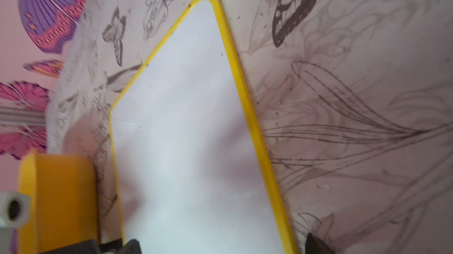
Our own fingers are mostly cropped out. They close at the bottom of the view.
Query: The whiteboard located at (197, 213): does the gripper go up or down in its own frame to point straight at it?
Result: It's down.
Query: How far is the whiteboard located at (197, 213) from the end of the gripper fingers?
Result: I'd put it at 6.0 cm.
